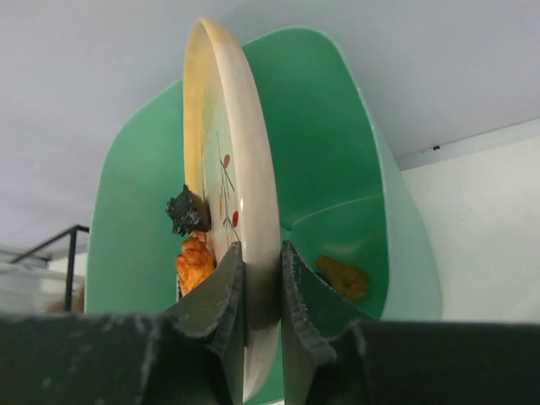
Q: Length of the straight line joining the spot at column 17, row 110 and the spot at column 419, row 180? Report lengths in centimetres. Answer in a sentence.
A: I'd say 42.6 centimeters.
Q: Which is the far one, the spot at column 419, row 180 or the spot at column 227, row 372? Answer in a sentence.
A: The spot at column 419, row 180 lies farther out.
Q: If you measured from the camera, would the spot at column 425, row 148 or the spot at column 17, row 110 be closer? Answer in a sentence.
A: That's the spot at column 17, row 110.
Q: the camera and the spot at column 131, row 194 more than 15 centimeters apart? True or false?
A: true
